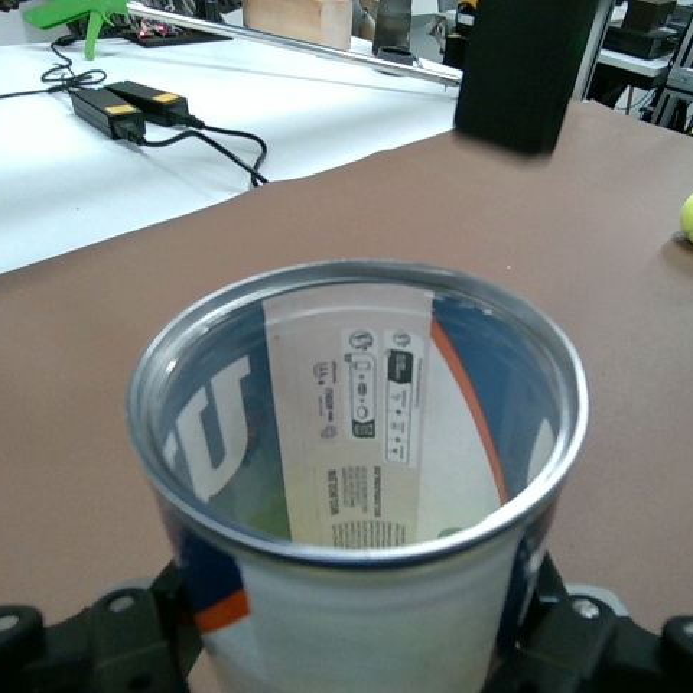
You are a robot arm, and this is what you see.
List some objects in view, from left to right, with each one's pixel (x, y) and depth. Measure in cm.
- black power adapter: [109, 113], 68.0 cm
- black power adapter: [159, 107], 72.8 cm

